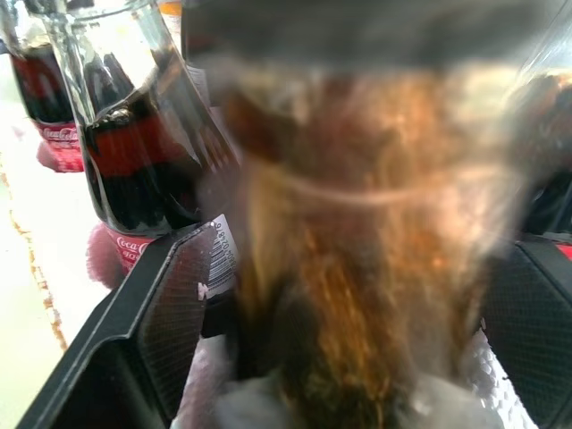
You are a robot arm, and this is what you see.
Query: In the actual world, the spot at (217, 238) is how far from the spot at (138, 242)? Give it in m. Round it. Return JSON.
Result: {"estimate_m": 0.02}
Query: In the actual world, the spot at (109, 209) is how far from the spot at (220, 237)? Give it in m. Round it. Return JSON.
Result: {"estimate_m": 0.03}
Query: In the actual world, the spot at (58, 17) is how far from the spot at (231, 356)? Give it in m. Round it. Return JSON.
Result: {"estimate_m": 0.10}
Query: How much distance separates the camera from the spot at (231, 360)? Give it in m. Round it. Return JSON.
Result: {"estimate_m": 0.09}
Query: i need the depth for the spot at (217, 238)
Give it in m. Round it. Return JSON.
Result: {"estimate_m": 0.10}
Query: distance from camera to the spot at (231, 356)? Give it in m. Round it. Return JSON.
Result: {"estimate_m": 0.09}
